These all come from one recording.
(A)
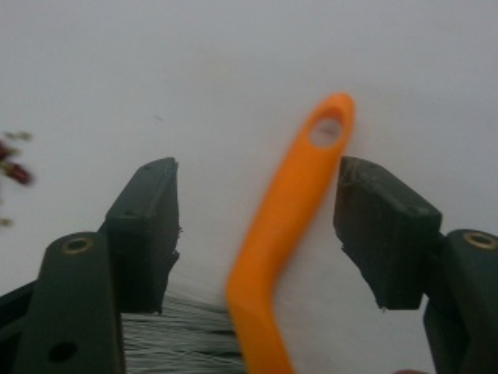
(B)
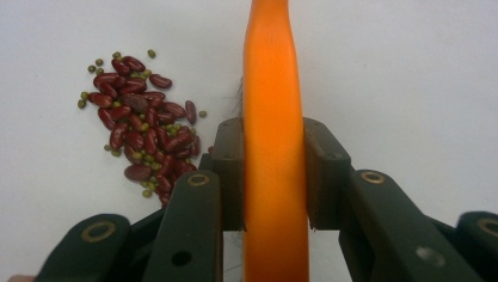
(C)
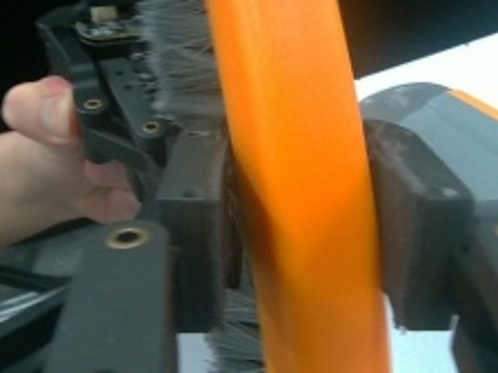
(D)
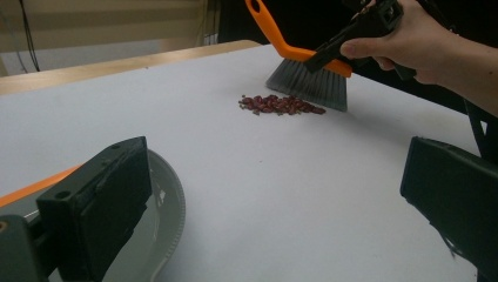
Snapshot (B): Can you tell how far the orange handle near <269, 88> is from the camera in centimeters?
8.3 centimetres
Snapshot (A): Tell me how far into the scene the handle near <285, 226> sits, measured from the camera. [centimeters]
15.4 centimetres
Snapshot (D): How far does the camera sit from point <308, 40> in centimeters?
100.7 centimetres
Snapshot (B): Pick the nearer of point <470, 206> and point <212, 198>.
point <212, 198>
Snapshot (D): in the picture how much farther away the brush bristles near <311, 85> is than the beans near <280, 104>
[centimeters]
6.2 centimetres
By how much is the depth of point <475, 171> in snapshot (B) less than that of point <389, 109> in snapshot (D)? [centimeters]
29.2 centimetres
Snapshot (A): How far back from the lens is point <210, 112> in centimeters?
20.0 centimetres
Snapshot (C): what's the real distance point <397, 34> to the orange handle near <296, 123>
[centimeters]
124.0 centimetres
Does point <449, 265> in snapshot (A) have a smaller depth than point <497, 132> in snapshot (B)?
yes
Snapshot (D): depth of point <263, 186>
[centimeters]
25.8 centimetres
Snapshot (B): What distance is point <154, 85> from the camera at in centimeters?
16.8 centimetres
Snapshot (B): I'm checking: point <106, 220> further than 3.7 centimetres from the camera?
yes
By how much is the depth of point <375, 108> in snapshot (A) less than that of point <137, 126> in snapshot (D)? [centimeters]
11.2 centimetres
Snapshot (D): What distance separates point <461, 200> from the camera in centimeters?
6.8 centimetres
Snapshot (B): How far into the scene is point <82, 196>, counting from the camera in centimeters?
14.4 centimetres
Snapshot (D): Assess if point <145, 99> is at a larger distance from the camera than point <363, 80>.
no
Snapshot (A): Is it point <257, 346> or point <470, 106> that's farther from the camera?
point <470, 106>
